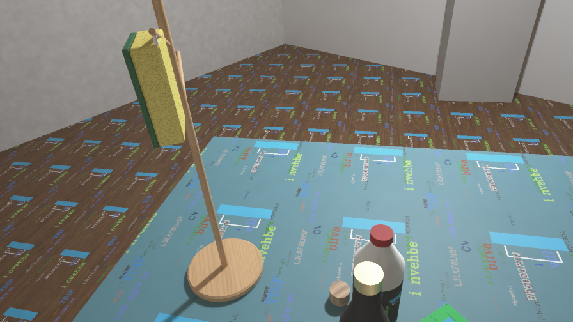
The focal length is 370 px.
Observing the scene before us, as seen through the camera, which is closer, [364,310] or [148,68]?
[148,68]

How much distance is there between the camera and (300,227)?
0.767 meters

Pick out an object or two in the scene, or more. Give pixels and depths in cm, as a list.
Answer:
- sponge [155,87]: 34.6 cm
- cylinder [339,293]: 60.3 cm

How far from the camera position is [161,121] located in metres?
0.365

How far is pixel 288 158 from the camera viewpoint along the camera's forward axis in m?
0.985

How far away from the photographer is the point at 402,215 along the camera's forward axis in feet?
2.536

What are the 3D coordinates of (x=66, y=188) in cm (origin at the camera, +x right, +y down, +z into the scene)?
(-139.9, 17.7, 234.1)

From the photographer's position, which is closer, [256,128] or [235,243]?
[235,243]

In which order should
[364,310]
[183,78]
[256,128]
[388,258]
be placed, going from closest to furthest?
[364,310], [388,258], [183,78], [256,128]

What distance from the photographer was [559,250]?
0.667 m

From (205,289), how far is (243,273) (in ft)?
0.232

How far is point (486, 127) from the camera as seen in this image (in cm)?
255.7

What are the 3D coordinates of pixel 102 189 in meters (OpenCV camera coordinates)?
(-1.157, 0.178, 2.305)

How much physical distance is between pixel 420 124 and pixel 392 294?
2.348 meters

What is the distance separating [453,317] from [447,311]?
0.011m

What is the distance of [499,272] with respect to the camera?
639 mm

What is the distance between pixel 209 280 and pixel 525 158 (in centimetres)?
79.9

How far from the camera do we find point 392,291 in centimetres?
49.9
